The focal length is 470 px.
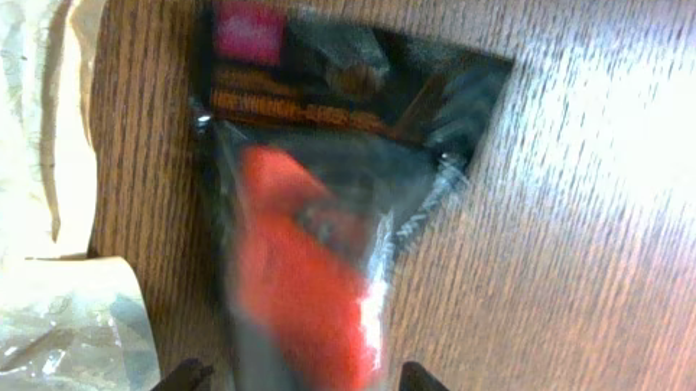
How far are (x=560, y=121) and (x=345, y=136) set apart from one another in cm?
6.8

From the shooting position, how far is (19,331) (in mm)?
109

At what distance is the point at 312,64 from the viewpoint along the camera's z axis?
0.125 m

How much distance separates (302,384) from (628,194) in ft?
0.394

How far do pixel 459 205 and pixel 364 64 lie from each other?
0.169 ft

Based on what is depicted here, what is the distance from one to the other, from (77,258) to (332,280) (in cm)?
6.8

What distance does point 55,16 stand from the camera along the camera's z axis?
10.2cm

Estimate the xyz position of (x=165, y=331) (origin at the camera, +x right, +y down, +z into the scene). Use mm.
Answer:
(-53, 39, 130)

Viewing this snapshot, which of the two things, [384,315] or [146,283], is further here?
[384,315]

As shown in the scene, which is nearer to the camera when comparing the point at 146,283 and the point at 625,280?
the point at 146,283

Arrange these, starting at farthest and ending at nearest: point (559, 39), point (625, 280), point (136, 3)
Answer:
1. point (625, 280)
2. point (559, 39)
3. point (136, 3)

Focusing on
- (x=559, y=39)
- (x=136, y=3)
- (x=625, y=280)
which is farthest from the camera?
(x=625, y=280)

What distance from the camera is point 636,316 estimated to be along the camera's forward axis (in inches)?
6.72

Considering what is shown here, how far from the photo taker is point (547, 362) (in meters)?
0.166

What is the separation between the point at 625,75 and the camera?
15.1 centimetres

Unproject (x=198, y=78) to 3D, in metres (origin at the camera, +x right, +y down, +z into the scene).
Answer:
(-0.039, -0.030, 0.119)

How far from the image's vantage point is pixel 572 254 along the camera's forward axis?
160mm

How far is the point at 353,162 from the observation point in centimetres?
12.7

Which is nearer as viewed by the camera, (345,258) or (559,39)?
(345,258)

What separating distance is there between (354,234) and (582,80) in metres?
0.085

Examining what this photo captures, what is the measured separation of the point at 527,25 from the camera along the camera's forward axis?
14.0cm

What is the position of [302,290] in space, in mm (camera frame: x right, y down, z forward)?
(-12, 24, 118)
